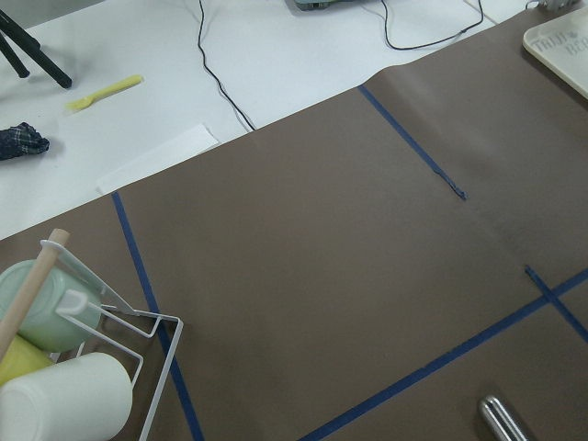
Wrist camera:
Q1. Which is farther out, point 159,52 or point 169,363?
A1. point 159,52

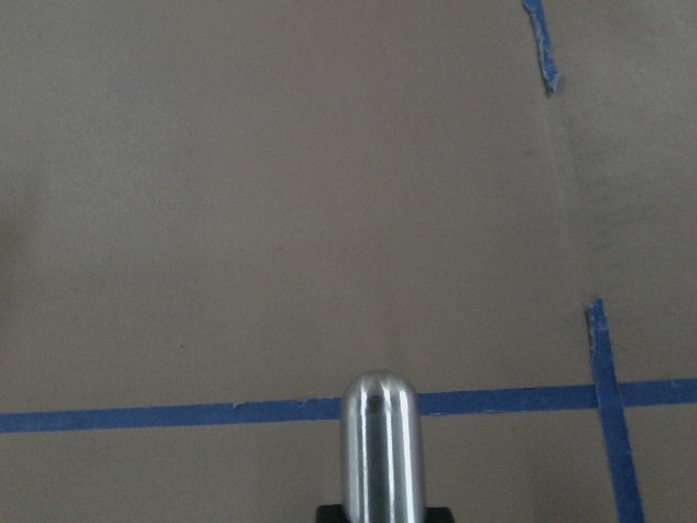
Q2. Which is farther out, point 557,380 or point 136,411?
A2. point 136,411

